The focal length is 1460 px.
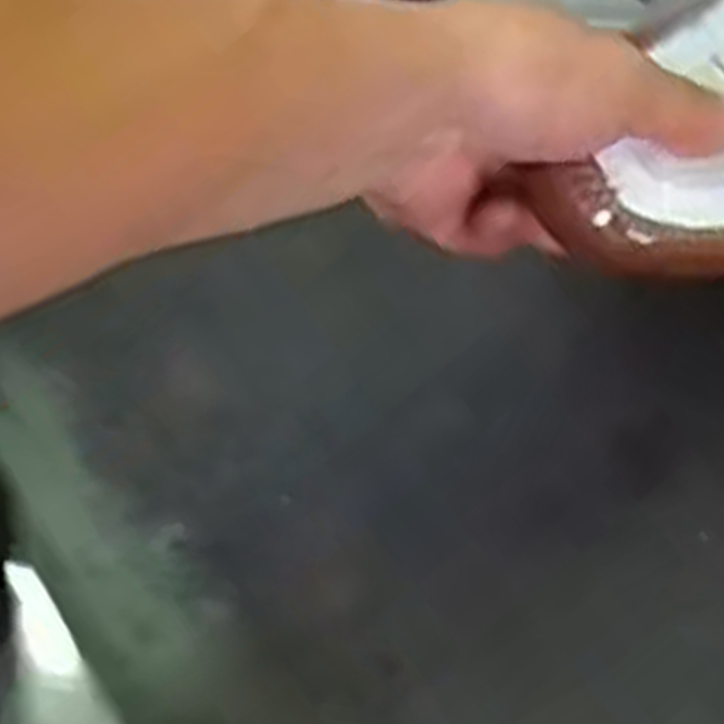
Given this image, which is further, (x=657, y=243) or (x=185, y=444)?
(x=185, y=444)

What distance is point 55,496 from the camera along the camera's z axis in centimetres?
50.9

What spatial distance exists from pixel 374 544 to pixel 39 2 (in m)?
0.250

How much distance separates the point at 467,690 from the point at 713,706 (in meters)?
0.080

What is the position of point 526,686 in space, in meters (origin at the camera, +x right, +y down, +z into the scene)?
(0.054, 0.106, 0.480)

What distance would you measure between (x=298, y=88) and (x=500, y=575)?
20.9 cm

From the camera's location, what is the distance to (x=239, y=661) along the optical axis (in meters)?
0.469

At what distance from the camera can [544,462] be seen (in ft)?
1.806

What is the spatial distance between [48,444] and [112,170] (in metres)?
0.207

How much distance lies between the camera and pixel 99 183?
0.346 metres

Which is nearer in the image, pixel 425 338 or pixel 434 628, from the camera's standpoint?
pixel 434 628

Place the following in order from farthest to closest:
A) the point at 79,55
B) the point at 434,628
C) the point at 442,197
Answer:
the point at 434,628, the point at 442,197, the point at 79,55

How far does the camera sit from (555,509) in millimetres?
538

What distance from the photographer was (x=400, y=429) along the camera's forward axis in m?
0.551

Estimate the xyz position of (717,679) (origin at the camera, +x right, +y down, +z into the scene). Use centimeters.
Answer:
(11.8, 10.5, 48.6)

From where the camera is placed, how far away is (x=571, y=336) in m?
0.588

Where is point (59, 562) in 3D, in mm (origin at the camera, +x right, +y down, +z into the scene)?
(-101, 67, 490)

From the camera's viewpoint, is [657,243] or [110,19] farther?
[657,243]

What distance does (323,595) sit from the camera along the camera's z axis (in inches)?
19.58

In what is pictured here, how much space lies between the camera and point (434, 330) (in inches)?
23.26

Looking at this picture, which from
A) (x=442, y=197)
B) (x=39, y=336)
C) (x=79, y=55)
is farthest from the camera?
(x=39, y=336)

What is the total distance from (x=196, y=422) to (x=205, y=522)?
0.142 ft

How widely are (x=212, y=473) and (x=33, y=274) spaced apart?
18.6 cm
